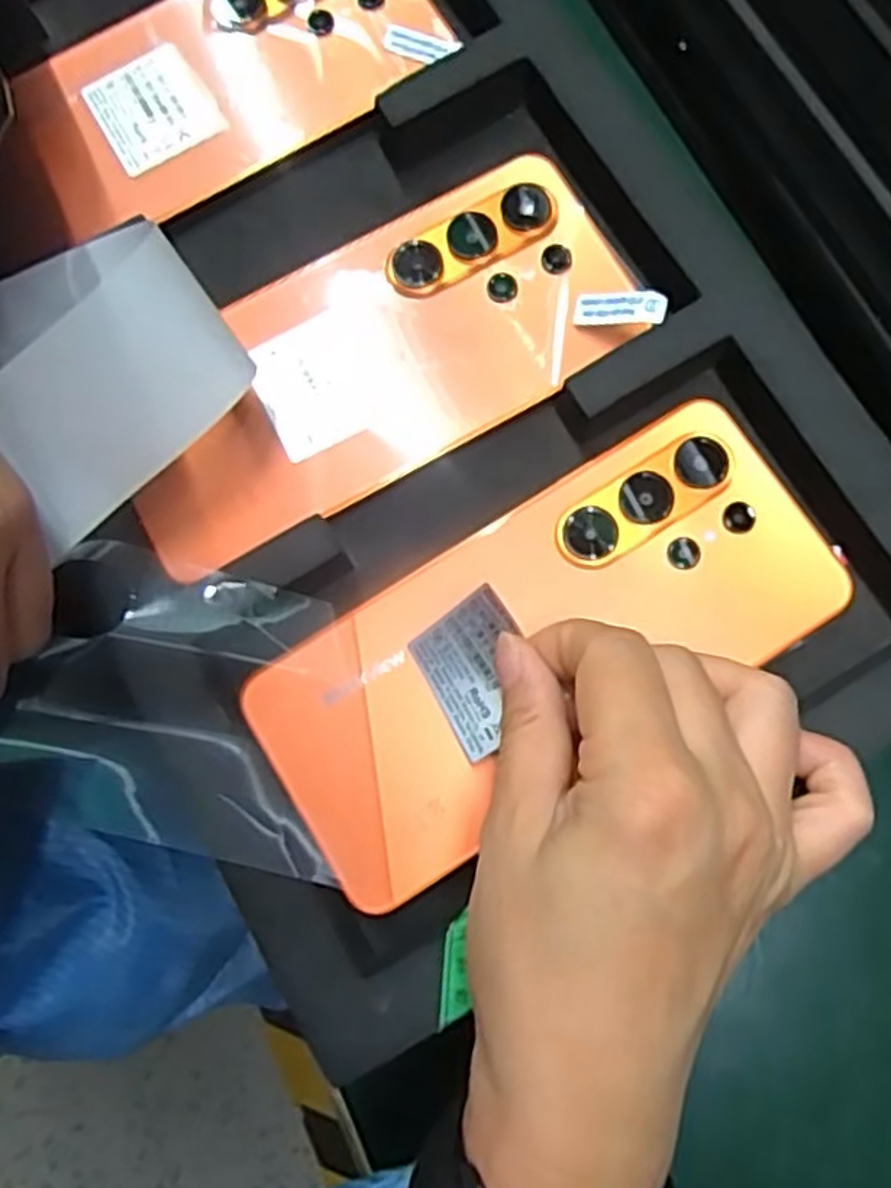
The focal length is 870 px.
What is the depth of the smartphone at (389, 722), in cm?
24.8
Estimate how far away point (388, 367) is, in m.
0.262
